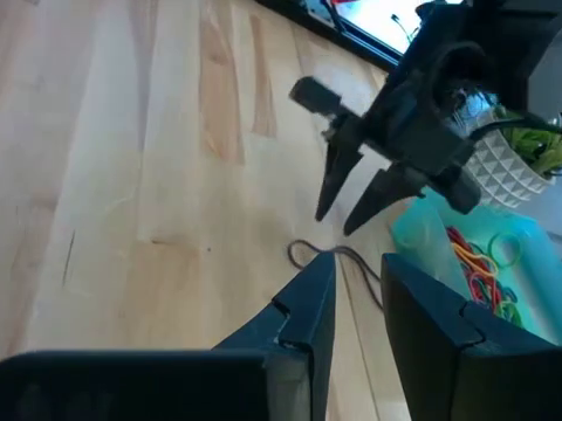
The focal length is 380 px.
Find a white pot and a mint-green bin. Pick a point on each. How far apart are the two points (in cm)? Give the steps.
White pot: at (508, 179), depth: about 45.8 cm
Mint-green bin: at (557, 316), depth: about 50.1 cm
Difference across the image: about 19.7 cm
Depth difference = 50.1 - 45.8 = 4.3 cm
Distance = sqrt(difference across the image^2 + depth difference^2) = sqrt(19.7^2 + 4.3^2) = 20.2 cm
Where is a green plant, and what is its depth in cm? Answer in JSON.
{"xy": [549, 151], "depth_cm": 45.6}
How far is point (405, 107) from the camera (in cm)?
28.9
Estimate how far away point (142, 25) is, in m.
0.38
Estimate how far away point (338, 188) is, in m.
0.33
